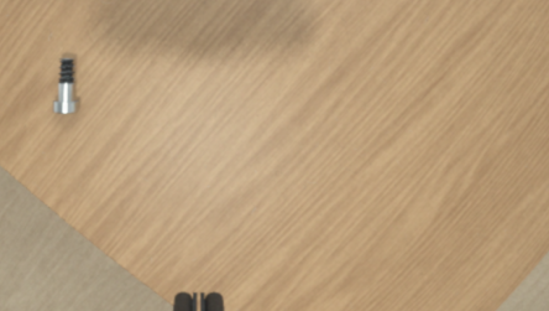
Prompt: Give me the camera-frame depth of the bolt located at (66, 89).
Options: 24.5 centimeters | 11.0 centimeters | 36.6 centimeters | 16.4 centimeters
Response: 36.6 centimeters

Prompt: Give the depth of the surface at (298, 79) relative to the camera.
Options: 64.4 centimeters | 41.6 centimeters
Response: 41.6 centimeters

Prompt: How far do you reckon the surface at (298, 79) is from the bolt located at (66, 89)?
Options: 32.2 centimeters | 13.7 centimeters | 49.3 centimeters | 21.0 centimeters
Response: 21.0 centimeters

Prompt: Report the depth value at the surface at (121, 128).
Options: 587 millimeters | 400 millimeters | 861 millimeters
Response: 400 millimeters

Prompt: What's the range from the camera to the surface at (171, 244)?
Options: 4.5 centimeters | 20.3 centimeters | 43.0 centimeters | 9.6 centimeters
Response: 43.0 centimeters

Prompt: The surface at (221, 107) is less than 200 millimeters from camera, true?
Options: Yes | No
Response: No

